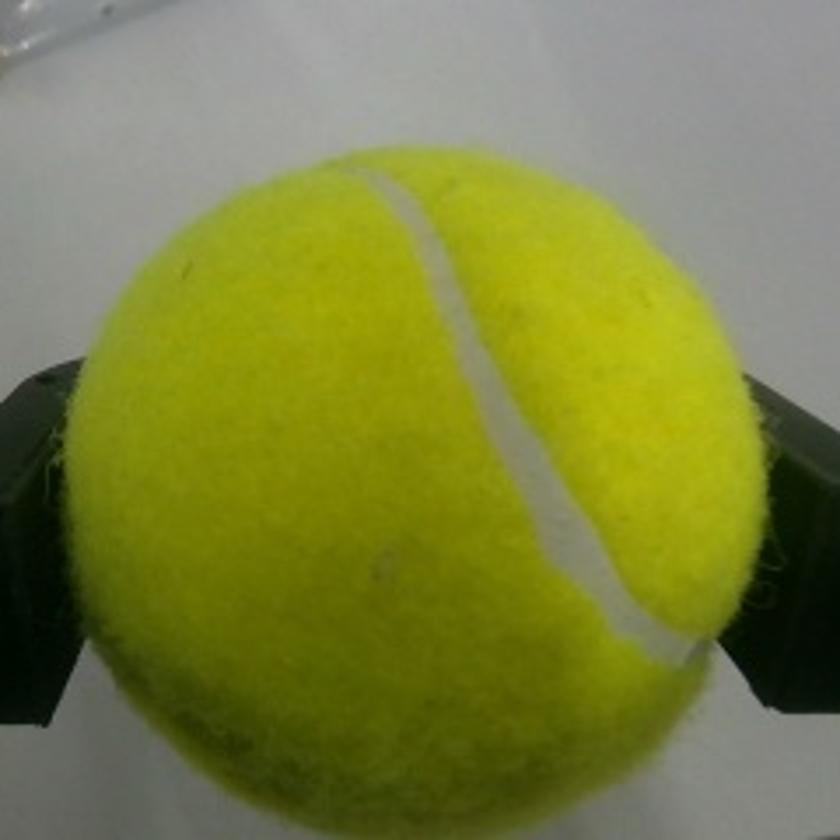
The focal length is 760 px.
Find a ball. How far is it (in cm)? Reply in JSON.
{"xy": [414, 446], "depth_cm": 6.2}
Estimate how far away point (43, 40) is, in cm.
16.1
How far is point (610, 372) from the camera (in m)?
0.065
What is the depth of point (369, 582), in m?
0.061
